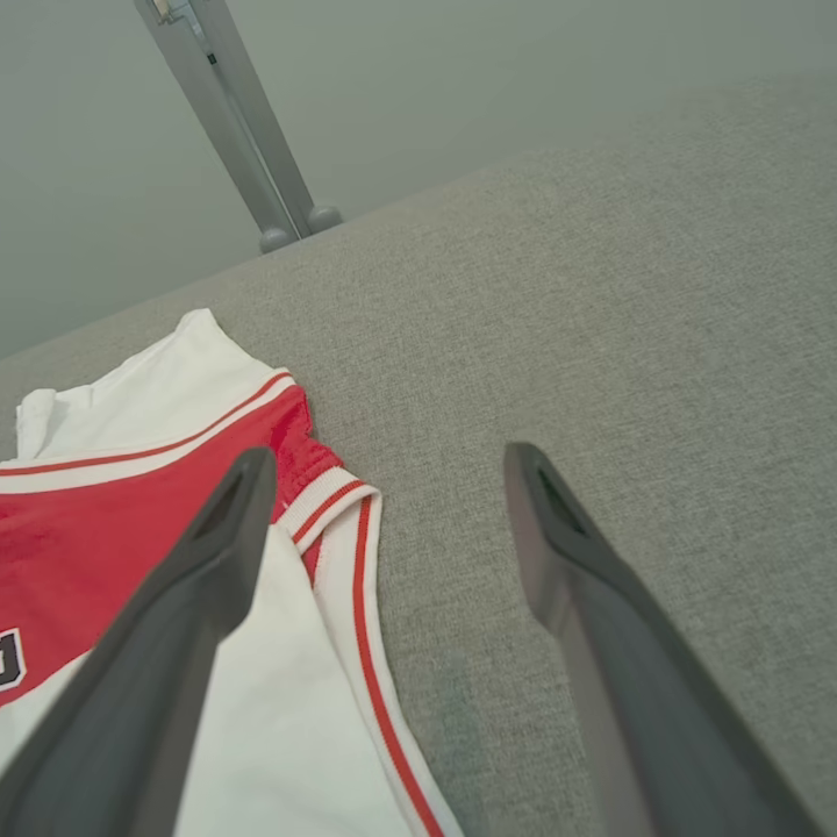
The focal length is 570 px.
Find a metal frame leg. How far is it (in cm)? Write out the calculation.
Location: (228, 115)
Edge pixels: (204, 129), (266, 96)
Apparent span = √((266 − 204)² + (129 − 96)²) = 70 px
True span ≈ 7.5 cm
Distance from the camera = focal length × true span / apparent span = 570 × 7.5 / 70 = 61.1 cm
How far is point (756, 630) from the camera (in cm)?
15.1
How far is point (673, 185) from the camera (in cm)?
28.8
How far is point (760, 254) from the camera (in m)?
0.24
